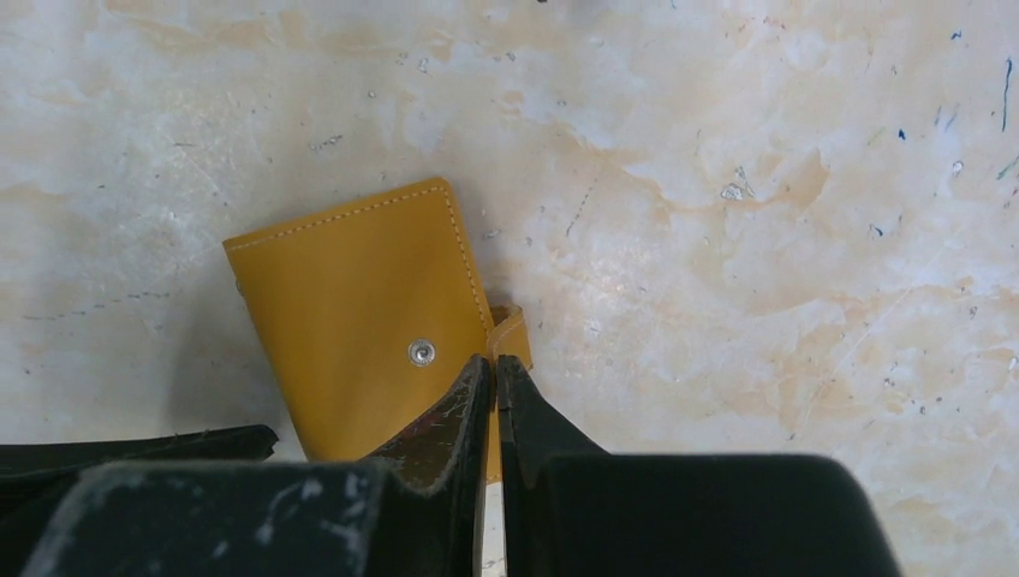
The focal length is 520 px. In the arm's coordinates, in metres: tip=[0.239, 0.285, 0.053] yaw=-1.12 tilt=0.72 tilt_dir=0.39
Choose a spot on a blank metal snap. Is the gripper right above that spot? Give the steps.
Blank metal snap: at (422, 349)
Going straight down, the gripper lands at: (493, 344)
Gap right in the picture ~ -0.024 m
Gap up in the picture ~ -0.002 m
Picture right, in the arm's axes = (cos(yaw), sin(yaw)) = (cos(-1.12), sin(-1.12)) = (0.436, -0.900)
Picture up, in the arm's axes = (-sin(yaw), cos(yaw)) = (0.900, 0.436)
Move = gap right * picture right + gap up * picture up = -0.024 * (0.436, -0.900) + (-0.002) * (0.900, 0.436) = (-0.012, 0.021) m
Goal = tip + move = (0.239, 0.285) + (-0.012, 0.021) = (0.227, 0.306) m
Length of the move = sqrt((-0.012)**2 + 0.021**2) = 0.024 m
Lined up (within 0.02 m)? 0.024 >= 0.02, so no
